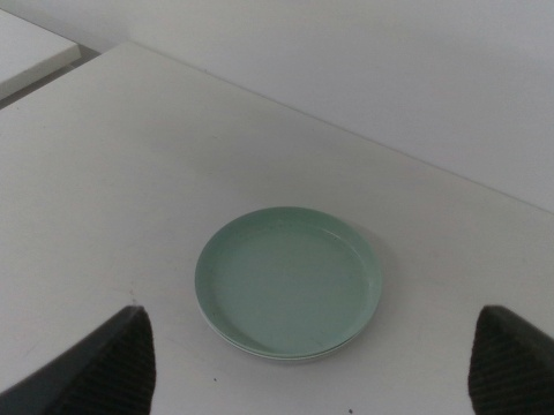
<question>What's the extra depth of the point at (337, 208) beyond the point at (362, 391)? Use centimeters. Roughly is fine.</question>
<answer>It's 15 centimetres deeper.</answer>
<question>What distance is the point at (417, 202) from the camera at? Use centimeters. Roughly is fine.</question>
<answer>Somewhere near 62 centimetres.</answer>
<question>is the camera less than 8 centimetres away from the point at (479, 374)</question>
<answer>no</answer>
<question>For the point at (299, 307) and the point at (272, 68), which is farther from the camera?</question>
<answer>Farther: the point at (272, 68)</answer>
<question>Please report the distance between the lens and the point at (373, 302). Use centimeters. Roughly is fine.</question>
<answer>About 52 centimetres.</answer>
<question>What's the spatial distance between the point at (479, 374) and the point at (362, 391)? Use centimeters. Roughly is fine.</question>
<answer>About 38 centimetres, straight-line.</answer>
